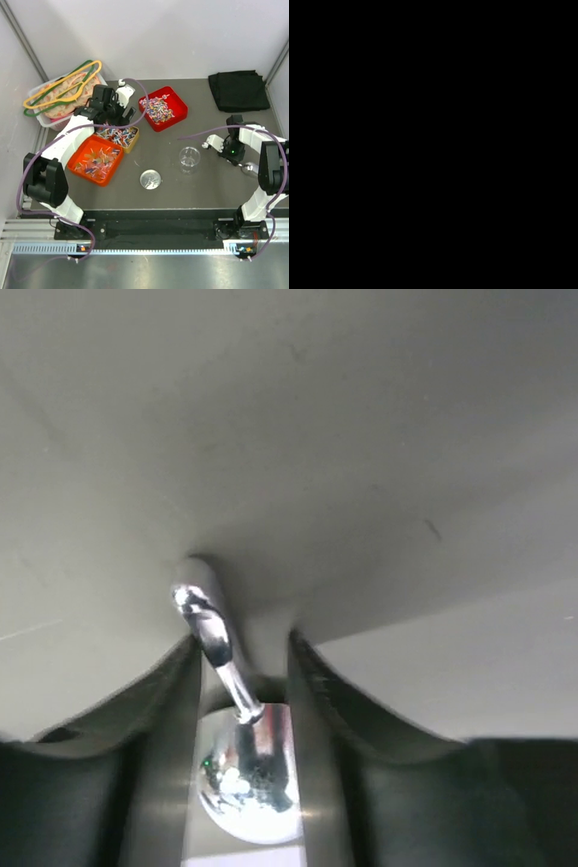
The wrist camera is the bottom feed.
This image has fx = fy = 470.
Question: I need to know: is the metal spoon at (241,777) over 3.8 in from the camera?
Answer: yes

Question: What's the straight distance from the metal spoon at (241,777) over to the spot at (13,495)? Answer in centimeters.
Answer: ~11.5 cm

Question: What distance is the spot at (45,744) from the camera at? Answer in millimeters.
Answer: ~71 mm

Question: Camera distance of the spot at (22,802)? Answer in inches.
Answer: ~1.7 in

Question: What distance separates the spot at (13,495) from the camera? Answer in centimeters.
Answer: ~10.4 cm

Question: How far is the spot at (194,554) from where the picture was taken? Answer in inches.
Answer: ~4.7 in

